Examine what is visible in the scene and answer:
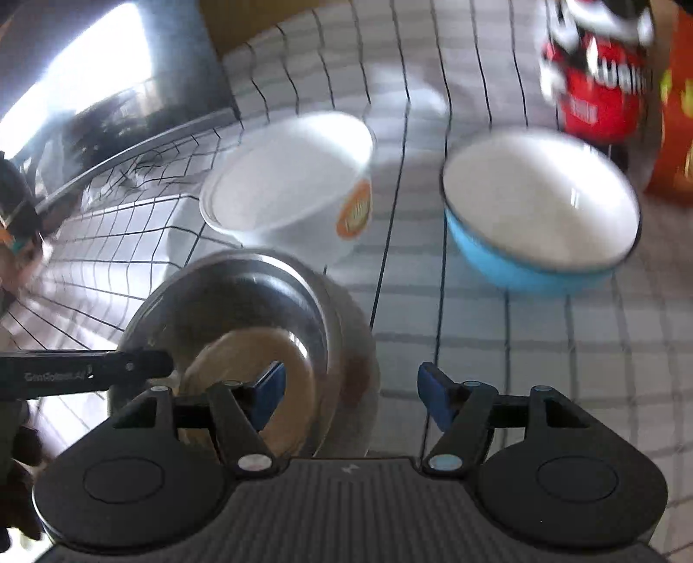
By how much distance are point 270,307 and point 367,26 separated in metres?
0.371

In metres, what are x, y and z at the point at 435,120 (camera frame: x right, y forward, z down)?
(0.093, 0.308, -0.189)

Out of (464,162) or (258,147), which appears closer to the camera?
(464,162)

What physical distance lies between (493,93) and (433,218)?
19.3cm

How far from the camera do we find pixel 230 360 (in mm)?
160

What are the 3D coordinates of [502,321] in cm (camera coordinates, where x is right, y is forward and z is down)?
(10.5, 20.5, 1.9)

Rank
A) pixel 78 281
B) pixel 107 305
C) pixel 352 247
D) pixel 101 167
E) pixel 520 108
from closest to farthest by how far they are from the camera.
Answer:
pixel 352 247 → pixel 520 108 → pixel 107 305 → pixel 78 281 → pixel 101 167

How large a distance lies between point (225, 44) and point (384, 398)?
1.522ft

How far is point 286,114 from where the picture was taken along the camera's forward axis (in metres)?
0.371

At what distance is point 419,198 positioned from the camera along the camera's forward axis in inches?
11.38

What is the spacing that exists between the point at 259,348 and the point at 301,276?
4.7 centimetres

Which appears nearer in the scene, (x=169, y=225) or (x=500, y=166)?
(x=500, y=166)

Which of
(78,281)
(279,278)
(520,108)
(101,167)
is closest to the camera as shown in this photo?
(279,278)

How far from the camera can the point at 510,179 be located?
0.703 feet

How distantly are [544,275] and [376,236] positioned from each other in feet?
0.518

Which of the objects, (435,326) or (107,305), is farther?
(107,305)

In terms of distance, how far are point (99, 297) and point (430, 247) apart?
0.408 metres

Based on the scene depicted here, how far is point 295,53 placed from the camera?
0.321 metres

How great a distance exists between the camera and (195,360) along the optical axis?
6.18 inches

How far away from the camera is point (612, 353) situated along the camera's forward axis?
0.548ft

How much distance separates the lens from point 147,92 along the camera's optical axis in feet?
0.926

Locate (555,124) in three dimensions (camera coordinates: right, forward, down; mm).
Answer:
(246, 291, -203)

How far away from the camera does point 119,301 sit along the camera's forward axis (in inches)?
12.26
